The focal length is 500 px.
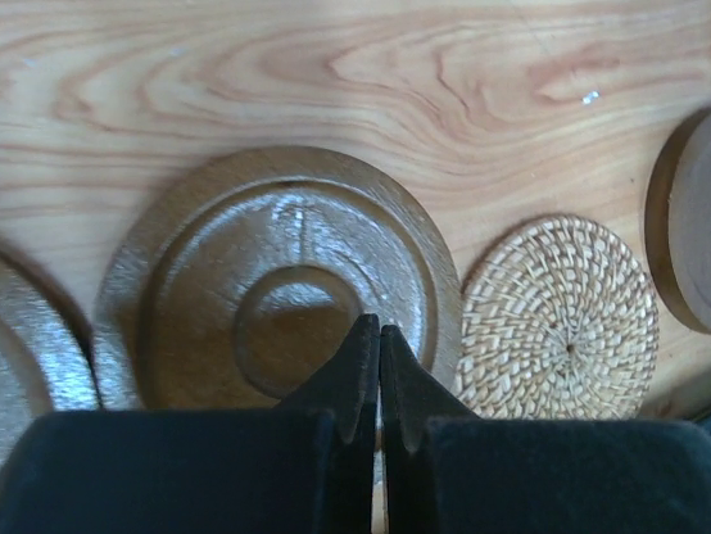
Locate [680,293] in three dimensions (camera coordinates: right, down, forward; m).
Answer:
(0.143, 0.012, 0.212)

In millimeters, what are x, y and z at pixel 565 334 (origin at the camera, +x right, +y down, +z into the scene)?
(85, 27, 199)

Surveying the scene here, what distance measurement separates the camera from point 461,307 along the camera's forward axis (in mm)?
173

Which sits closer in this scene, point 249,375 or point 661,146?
point 249,375

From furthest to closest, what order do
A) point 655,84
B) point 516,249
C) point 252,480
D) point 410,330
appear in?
point 655,84, point 516,249, point 410,330, point 252,480

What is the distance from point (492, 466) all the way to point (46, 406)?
12.6cm

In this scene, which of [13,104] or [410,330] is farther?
[410,330]

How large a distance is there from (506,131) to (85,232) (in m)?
0.14

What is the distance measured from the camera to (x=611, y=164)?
8.01 inches

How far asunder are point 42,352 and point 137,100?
0.227ft

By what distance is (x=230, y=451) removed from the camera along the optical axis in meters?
0.03

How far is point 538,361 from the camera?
0.19 metres

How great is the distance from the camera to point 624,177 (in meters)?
0.21

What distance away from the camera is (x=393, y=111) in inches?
6.53

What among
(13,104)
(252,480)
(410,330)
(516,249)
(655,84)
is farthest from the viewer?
(655,84)

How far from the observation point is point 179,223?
135 mm

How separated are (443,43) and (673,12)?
0.405ft

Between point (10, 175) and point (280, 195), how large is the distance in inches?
2.63

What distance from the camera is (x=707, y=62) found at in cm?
22.3

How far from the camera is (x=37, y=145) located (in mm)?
130

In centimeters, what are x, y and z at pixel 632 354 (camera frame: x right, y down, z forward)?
(12.2, 3.9, 21.3)

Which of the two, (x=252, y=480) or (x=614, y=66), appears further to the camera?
(x=614, y=66)

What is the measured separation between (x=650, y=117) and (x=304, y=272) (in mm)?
170
